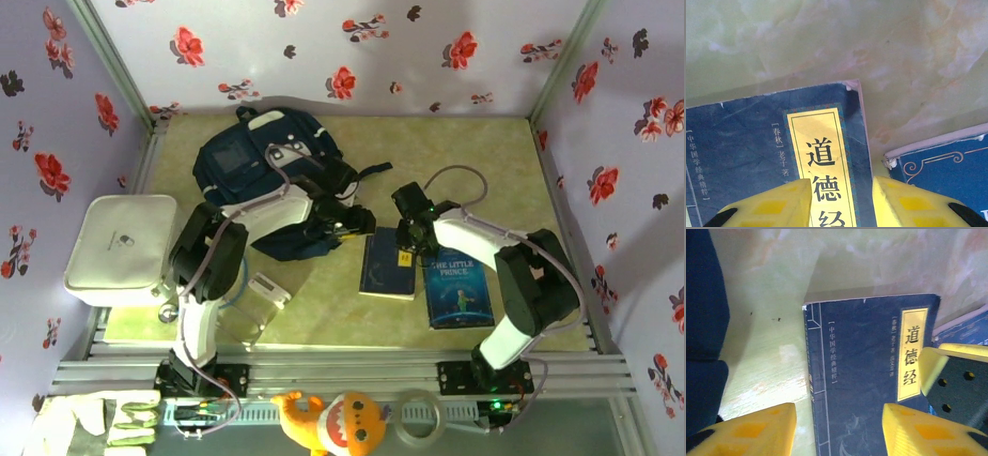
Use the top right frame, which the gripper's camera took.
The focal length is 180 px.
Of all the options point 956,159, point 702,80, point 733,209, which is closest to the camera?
point 733,209

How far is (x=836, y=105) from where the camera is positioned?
10.1 centimetres

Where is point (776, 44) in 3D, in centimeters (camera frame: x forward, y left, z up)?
(11.2, 3.8, 4.3)

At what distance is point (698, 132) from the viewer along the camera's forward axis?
0.116m

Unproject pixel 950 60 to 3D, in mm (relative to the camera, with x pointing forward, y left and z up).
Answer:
(104, -64, 30)

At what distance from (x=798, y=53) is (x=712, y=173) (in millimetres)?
96

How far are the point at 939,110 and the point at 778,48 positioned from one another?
0.342 ft

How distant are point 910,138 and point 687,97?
0.489 ft

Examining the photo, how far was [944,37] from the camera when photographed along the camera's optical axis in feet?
0.335

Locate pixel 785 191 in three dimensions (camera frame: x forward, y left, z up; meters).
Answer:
(0.076, 0.022, -0.032)

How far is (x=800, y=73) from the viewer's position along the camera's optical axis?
0.113 metres

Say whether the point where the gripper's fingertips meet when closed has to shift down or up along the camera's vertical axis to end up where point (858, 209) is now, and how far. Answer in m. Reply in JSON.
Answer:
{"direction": "down", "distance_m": 0.021}

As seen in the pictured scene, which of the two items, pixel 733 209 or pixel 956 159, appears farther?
pixel 956 159

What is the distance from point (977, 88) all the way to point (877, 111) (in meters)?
0.058

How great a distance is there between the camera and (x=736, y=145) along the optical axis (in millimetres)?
114

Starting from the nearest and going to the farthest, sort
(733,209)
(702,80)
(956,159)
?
1. (733,209)
2. (956,159)
3. (702,80)

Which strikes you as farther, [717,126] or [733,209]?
[717,126]

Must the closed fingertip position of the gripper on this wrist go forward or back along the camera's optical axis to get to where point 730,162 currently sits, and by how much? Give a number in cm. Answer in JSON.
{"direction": "forward", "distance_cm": 2.3}

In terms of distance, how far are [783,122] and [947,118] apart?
0.096 meters

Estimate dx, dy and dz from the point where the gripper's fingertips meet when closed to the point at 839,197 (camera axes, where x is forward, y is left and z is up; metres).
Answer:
(0.016, 0.001, -0.013)

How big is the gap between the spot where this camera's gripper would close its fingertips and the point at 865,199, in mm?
25

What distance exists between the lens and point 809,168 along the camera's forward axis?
0.358 feet

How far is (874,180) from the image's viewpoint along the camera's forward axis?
3.40 inches

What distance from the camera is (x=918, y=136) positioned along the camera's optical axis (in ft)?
0.364

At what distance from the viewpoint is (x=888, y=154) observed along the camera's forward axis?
0.112 m

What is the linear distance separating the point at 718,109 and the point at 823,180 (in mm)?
77
